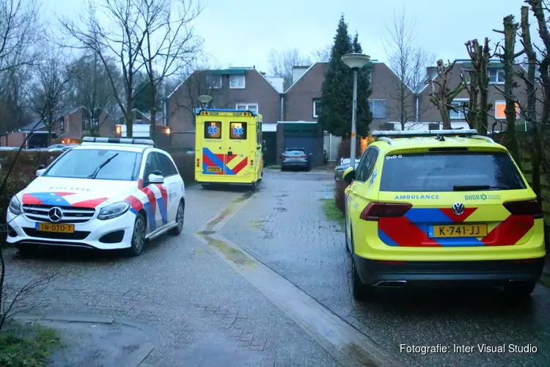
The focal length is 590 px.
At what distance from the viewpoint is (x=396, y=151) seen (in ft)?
18.9

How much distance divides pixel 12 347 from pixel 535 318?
4.65 m

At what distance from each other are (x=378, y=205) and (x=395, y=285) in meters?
0.77

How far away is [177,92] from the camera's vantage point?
4838 cm

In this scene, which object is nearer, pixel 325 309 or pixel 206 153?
pixel 325 309

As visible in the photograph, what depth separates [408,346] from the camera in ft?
16.3

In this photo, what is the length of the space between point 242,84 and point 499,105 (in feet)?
66.6

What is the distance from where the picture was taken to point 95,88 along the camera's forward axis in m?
41.6

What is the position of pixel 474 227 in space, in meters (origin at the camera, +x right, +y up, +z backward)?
(1.81, -0.40, -5.34)

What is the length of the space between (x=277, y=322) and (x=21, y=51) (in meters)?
21.7

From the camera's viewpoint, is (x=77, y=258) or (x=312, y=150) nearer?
(x=77, y=258)

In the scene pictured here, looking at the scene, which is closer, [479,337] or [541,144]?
[479,337]

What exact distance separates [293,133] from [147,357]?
40.7m

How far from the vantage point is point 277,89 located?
5322 cm

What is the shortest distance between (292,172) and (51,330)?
108 feet

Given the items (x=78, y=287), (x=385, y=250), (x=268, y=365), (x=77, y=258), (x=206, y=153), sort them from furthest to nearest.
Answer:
(x=206, y=153)
(x=77, y=258)
(x=78, y=287)
(x=385, y=250)
(x=268, y=365)

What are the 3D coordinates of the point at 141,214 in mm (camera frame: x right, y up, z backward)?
(-2016, -472, -8867)

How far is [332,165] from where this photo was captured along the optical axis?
43438 mm

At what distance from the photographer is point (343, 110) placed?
41.9 metres

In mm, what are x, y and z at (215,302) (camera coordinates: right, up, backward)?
(-638, -1287, -6324)

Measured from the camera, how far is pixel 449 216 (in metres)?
5.30

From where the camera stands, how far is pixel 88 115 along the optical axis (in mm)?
44188

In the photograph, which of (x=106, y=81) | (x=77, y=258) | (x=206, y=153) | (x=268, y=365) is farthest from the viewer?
(x=106, y=81)
